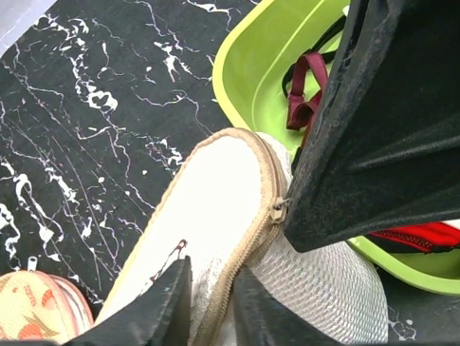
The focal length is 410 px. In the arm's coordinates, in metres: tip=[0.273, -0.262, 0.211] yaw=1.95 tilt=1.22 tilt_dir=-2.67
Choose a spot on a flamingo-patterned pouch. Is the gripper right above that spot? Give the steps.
Flamingo-patterned pouch: pixel (29, 305)
Where the gripper would land: (211, 273)
Offset right in the image: about -0.216 m
Offset up in the image: about 0.017 m, after correcting for the viewing angle (in raw pixels, the point is below the landing spot)
Image right, in the arm's axes = (cos(yaw), sin(yaw)) = (cos(1.95), sin(1.95)) = (-0.370, 0.929)
Image up, in the arm's axes = (-sin(yaw), cos(yaw)) = (-0.929, -0.370)
Move = offset right * image right + offset up * image up = -0.216 * (-0.370, 0.929) + 0.017 * (-0.929, -0.370) = (0.064, -0.207) m
Goal = tip + move = (0.273, -0.262) + (0.064, -0.207) = (0.337, -0.469) m
Length of the move = sqrt(0.064^2 + (-0.207)^2) = 0.217 m
Lined up (within 0.02 m)? 0.217 >= 0.02, so no
